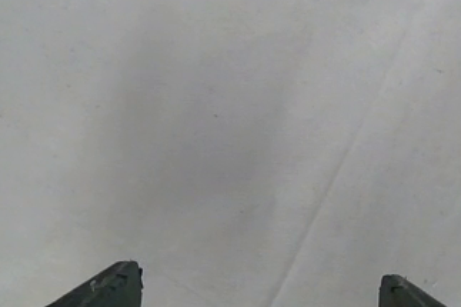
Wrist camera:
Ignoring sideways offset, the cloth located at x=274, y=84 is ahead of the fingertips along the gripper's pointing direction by 10cm.
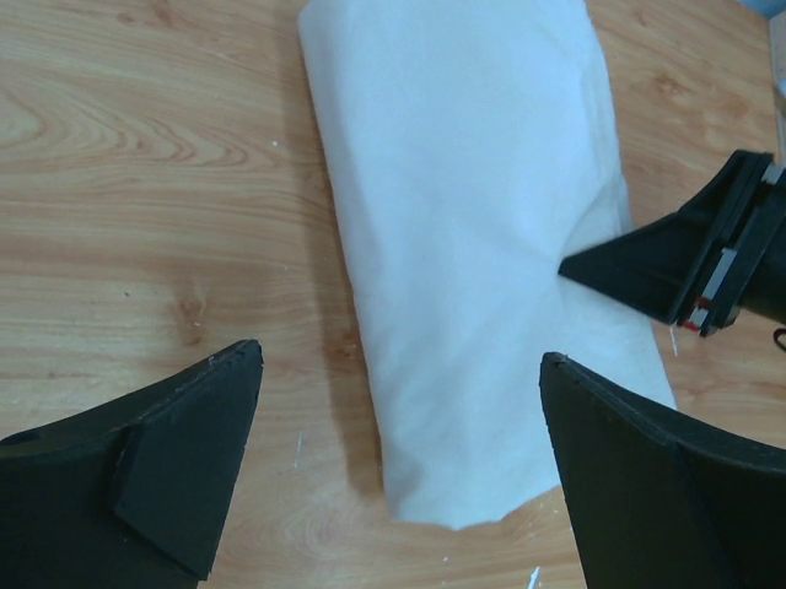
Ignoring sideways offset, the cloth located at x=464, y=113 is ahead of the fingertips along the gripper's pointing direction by 19cm.
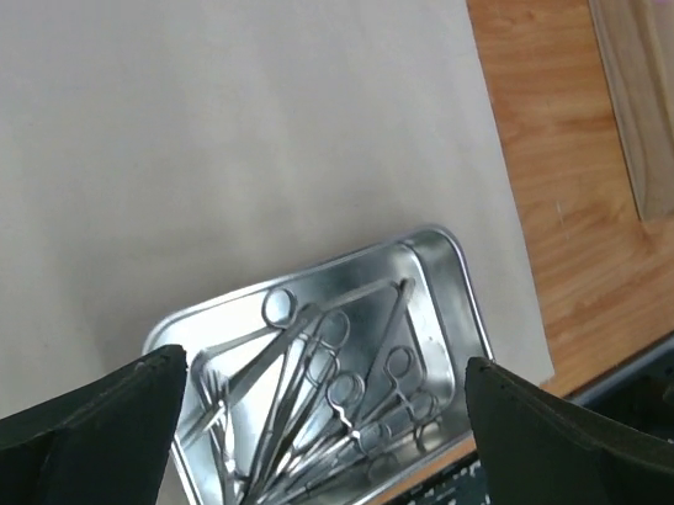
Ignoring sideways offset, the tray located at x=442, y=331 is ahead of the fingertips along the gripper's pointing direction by 16cm.
